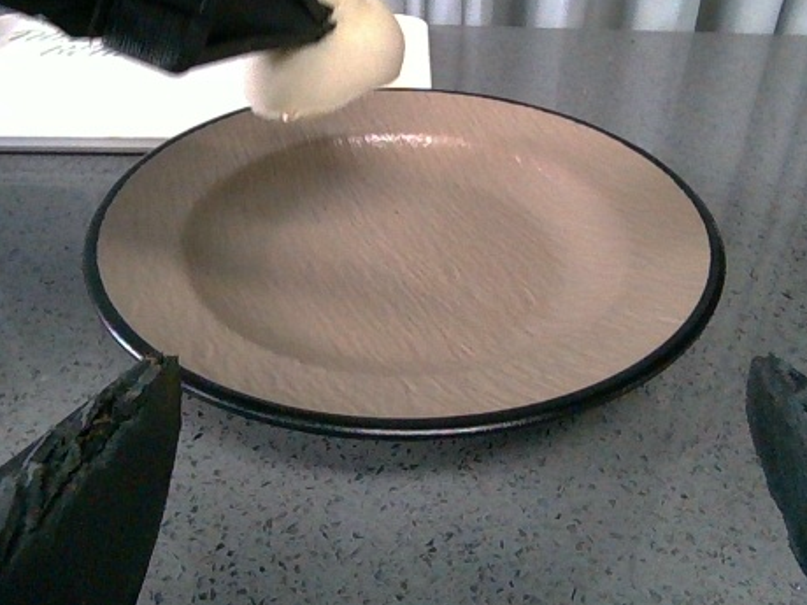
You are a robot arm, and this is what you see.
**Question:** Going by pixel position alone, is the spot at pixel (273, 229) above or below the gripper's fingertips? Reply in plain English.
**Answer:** The spot at pixel (273, 229) appears above the gripper's fingertips in the picture.

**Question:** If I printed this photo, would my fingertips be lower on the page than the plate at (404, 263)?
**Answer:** Yes.

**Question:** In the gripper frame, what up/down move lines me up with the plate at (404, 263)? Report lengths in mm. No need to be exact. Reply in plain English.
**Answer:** The gripper should go 89 millimeters down.

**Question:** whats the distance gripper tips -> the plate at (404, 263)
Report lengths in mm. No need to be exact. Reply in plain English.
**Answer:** Around 184 millimeters, I'd say.

